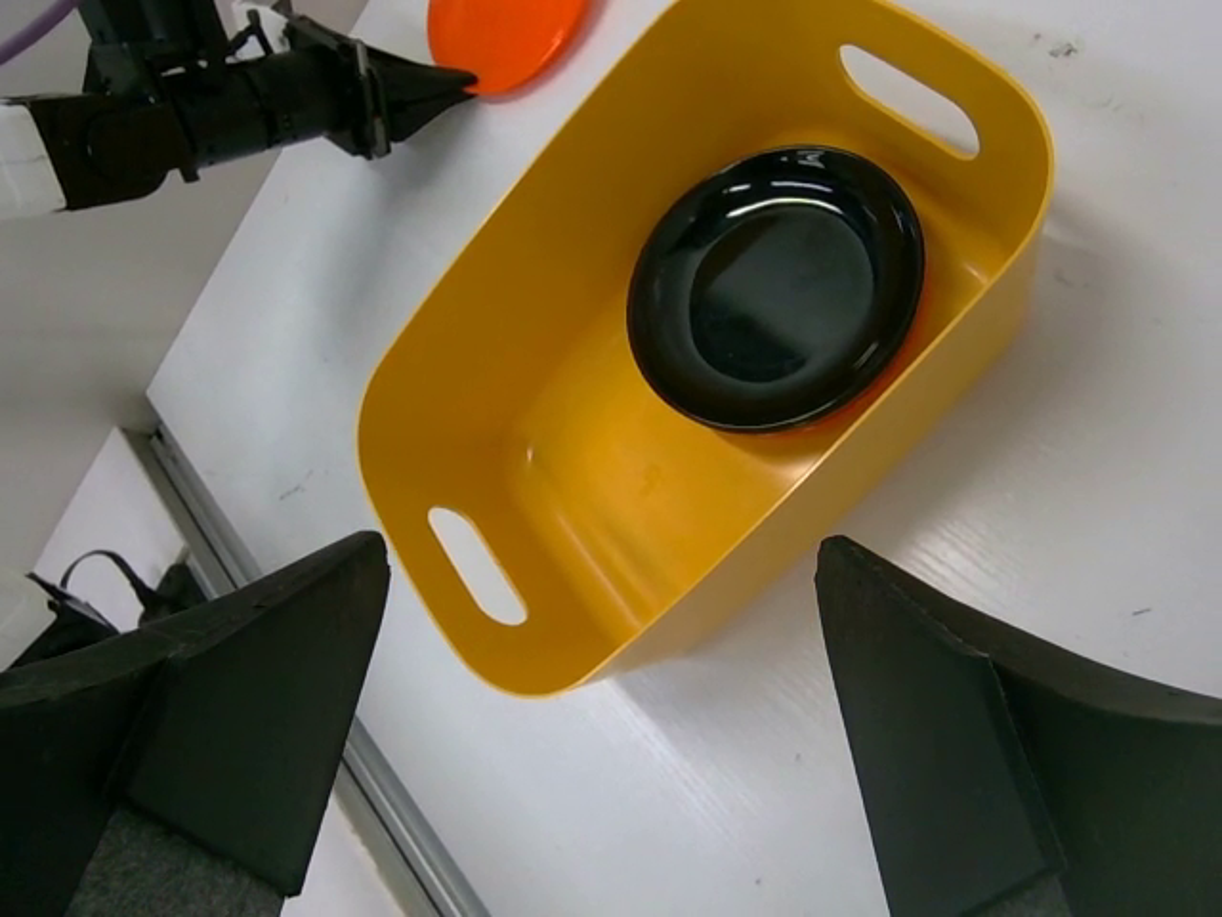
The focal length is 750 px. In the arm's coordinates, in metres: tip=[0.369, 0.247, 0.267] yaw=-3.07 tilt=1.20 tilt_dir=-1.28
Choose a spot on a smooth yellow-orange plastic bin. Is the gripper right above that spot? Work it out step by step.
Smooth yellow-orange plastic bin: pixel (634, 524)
Where the gripper would land: (872, 617)
Offset right in the image: about -0.125 m
Offset up in the image: about 0.055 m
Image right, in the arm's axes = (cos(yaw), sin(yaw)) = (cos(-3.07), sin(-3.07)) = (-0.997, -0.072)
Image up, in the arm's axes = (-sin(yaw), cos(yaw)) = (0.072, -0.997)
Move = offset right * image right + offset up * image up = -0.125 * (-0.997, -0.072) + 0.055 * (0.072, -0.997) = (0.129, -0.046) m
New position = tip + move = (0.369, 0.247) + (0.129, -0.046) = (0.498, 0.201) m
Length of the move = sqrt(0.129^2 + (-0.046)^2) = 0.137 m
Lined up (within 0.02 m)? 0.137 >= 0.02, so no
